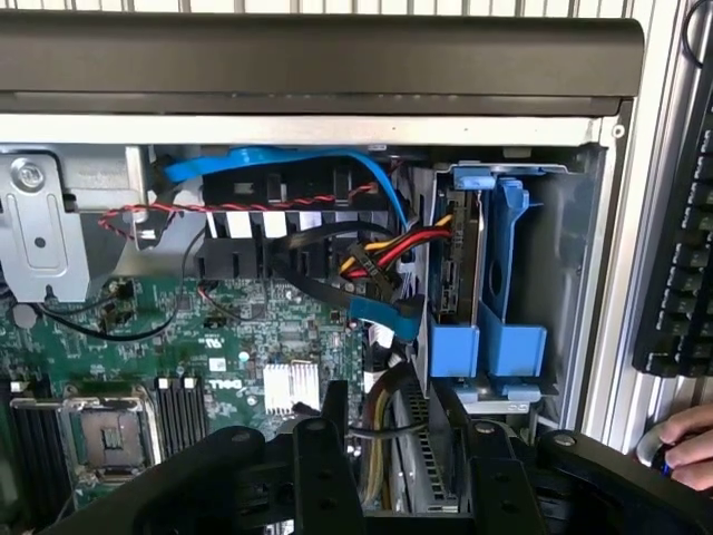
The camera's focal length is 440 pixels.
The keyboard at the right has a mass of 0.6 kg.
Prompt: How far do you reckon the blue ribbon seen at x=259, y=156 is from the keyboard seen at x=680, y=222 in cm? Return JSON.
Response: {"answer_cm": 33.6}

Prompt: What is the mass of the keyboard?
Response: The keyboard has a mass of 0.6 kg.

Prompt: Find the distance between the blue ribbon seen at x=259, y=156 and the camera. Use cm. Return JSON.
Response: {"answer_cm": 18.0}

Prompt: Any idea how far pixel x=615, y=36 is from the disk seen at x=455, y=268 in cm? Return JSON.
Response: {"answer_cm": 11.1}

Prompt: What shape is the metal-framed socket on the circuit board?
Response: Roughly square

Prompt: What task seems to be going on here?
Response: A robot or gripper seems to be working on the inside of an open computer.

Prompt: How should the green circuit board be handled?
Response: By its edges, avoiding static

